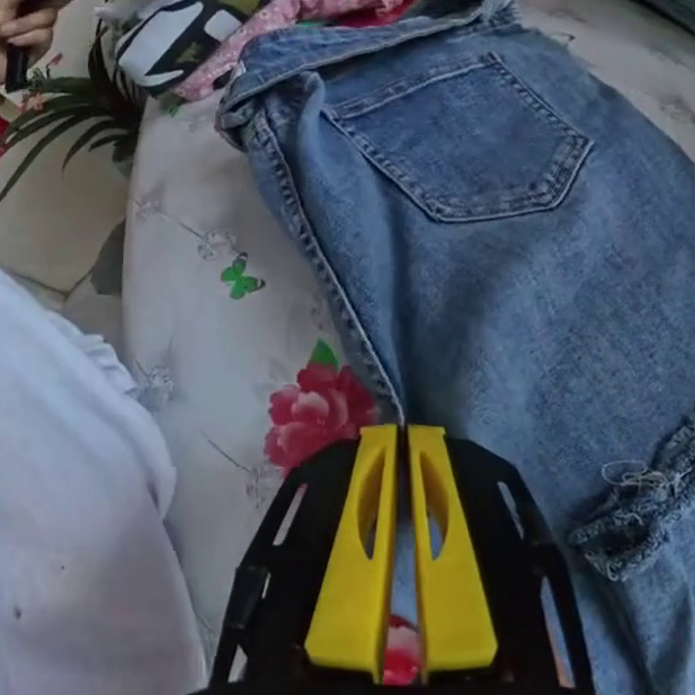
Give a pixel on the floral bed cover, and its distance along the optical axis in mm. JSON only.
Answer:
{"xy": [188, 320], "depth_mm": 362}

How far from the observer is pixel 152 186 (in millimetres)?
471

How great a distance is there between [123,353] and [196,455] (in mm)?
163

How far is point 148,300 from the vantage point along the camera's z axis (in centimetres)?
39.2

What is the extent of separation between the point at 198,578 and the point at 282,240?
1.064 feet

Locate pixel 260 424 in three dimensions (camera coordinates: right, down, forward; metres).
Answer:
(-0.074, 0.062, 0.300)

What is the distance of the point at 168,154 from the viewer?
1.602 ft

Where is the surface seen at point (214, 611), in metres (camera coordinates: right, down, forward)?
(-0.124, 0.222, 0.256)

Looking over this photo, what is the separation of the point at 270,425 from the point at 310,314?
10.0 cm

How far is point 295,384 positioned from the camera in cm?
30.3

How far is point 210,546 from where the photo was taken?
0.911 ft

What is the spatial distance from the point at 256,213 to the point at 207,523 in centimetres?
30.9

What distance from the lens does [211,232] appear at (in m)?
0.394

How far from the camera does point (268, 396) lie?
12.08 inches

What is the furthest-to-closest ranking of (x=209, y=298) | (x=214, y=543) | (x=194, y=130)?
(x=194, y=130), (x=209, y=298), (x=214, y=543)

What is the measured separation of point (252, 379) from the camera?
1.039ft

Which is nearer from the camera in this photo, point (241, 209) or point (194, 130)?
point (241, 209)

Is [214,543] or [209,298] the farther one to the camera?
[209,298]
